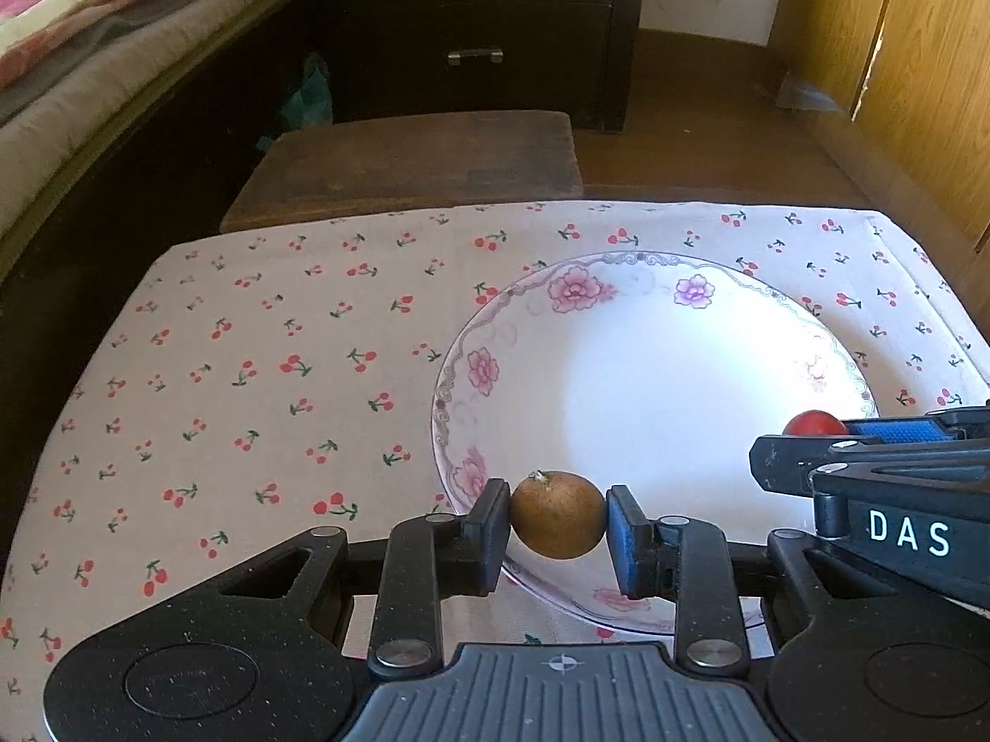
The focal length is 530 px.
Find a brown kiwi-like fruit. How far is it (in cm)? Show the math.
Pixel: (557, 511)
Endpoints: (558, 471), (558, 559)
Span in pixels = 559 − 471 = 88 px
Physical span ≈ 2.5 cm
Depth = focal length × physical span ÷ span in pixels = 530 × 2.5 ÷ 88 = 15.1 cm
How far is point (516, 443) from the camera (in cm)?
21.6
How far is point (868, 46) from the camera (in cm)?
74.7
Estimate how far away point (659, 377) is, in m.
0.243
